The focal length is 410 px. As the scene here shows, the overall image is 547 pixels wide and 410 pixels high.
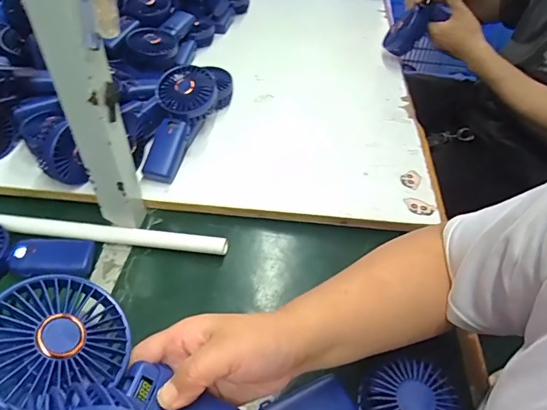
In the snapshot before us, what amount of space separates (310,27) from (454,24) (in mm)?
318

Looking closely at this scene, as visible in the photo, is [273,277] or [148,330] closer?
[148,330]

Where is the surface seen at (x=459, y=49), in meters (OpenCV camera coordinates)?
(0.340, -0.286, 0.756)

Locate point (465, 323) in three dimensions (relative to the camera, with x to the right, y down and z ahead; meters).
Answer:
(0.162, 0.099, 0.367)

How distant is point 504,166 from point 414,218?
38.1 centimetres

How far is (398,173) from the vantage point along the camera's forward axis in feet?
1.963

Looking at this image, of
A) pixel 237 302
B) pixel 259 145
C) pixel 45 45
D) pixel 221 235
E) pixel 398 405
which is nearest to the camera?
pixel 45 45

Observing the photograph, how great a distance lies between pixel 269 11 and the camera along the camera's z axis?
94.6 centimetres

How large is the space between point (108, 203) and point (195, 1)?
0.547 metres

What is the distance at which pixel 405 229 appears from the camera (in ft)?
1.783

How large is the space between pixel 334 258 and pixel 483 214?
0.209 meters

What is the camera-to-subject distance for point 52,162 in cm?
50.9

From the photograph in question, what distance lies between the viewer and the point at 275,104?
0.710m

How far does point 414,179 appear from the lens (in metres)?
0.594

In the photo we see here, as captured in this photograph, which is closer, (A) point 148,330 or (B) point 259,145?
(A) point 148,330

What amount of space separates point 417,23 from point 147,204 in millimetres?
592

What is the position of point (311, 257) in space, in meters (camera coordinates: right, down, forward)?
(0.048, 0.065, 0.530)

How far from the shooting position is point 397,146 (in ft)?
2.116

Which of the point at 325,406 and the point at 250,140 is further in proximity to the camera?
the point at 250,140

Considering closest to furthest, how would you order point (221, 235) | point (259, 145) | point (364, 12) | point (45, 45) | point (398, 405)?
point (45, 45), point (398, 405), point (221, 235), point (259, 145), point (364, 12)

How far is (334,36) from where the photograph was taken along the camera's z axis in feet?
2.932

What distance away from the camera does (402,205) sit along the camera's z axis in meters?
0.562

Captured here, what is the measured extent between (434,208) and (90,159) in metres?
0.427
